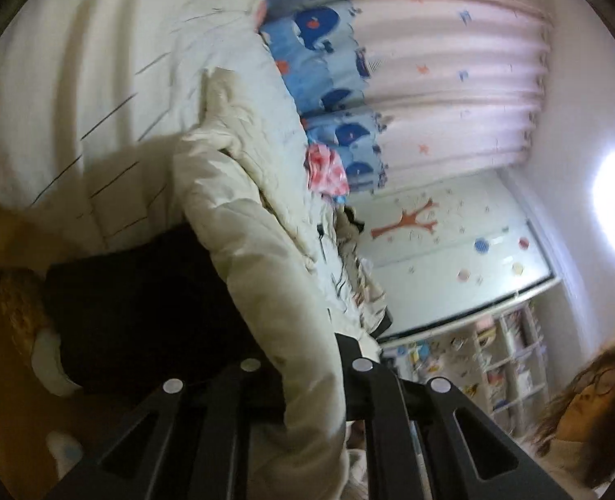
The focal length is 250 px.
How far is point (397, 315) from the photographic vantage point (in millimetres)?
1726

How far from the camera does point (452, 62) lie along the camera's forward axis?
3.398ft

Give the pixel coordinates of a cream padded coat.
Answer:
(240, 235)

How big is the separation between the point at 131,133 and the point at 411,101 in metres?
1.622

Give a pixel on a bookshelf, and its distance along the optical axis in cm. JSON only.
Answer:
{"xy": [490, 370], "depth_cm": 146.7}

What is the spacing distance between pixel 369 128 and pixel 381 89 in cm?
27.3

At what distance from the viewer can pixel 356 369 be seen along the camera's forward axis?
82mm

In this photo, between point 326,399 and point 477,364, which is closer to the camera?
point 326,399

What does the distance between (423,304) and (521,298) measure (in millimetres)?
832

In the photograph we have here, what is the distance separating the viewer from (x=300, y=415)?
0.066 meters

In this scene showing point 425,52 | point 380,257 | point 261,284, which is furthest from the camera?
point 380,257

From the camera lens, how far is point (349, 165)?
168.0 cm

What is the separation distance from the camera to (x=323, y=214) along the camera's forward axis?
133.6 centimetres

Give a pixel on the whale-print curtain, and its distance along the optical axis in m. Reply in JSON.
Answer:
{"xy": [449, 83], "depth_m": 1.169}

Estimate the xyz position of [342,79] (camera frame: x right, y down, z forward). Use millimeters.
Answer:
(198, -960, 1179)

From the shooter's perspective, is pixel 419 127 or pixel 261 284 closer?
pixel 261 284

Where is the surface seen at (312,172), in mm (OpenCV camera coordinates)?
(25, -387, 1216)

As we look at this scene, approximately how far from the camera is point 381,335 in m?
1.694

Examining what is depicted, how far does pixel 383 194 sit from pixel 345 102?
0.975m

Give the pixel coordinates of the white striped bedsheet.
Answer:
(81, 104)

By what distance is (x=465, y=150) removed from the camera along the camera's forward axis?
5.323 feet
